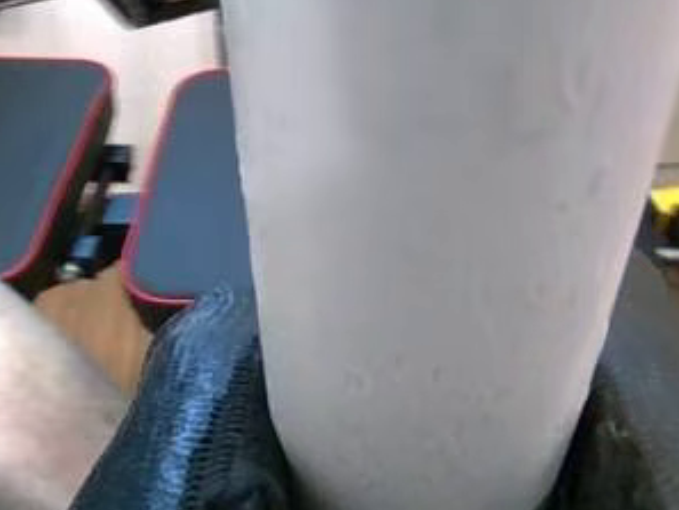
### Please tell me the depth of the fat white handle at (460, 158) as seen from the camera. I need it in mm. Reply in plain English.
As far as I can tell, the fat white handle at (460, 158) is 53 millimeters from the camera.

### Which of the spot at (634, 369) and the spot at (154, 5) is at the front, depth-wise? Reply in plain English.
Of the spot at (634, 369) and the spot at (154, 5), the lower depth value goes to the spot at (634, 369).

### Can you tell how far the spot at (234, 21) is from the camera? I need it in mm. Reply in plain English.
Seen from the camera, the spot at (234, 21) lies at a depth of 56 millimeters.

